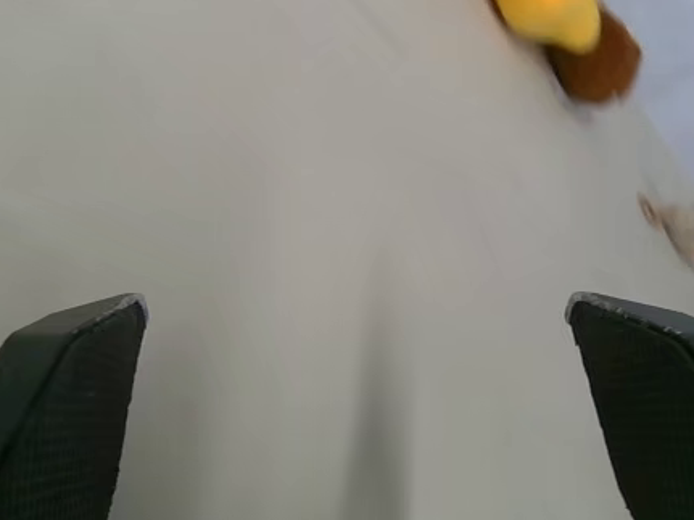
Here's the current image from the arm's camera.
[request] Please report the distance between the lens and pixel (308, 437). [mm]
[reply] 137
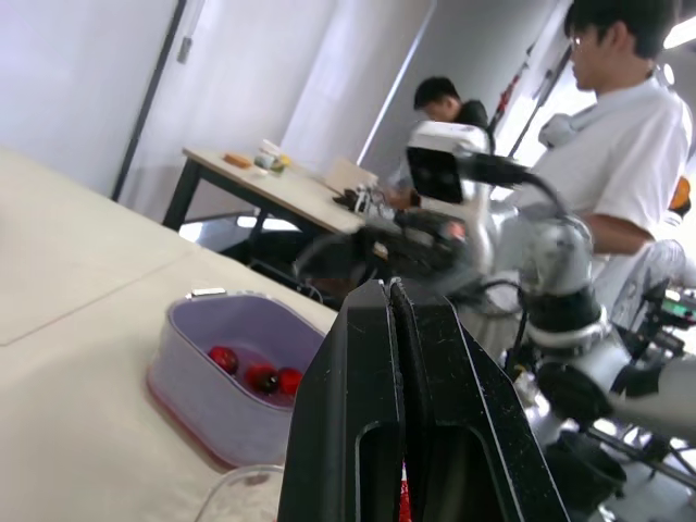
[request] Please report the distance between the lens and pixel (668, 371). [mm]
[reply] 342
